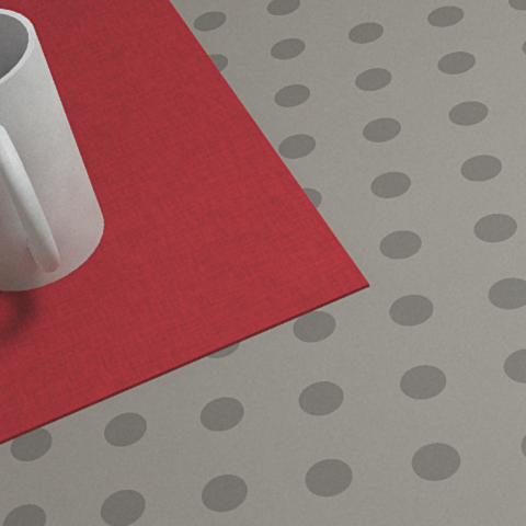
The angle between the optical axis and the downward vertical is 48°.
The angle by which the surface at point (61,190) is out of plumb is 0°.
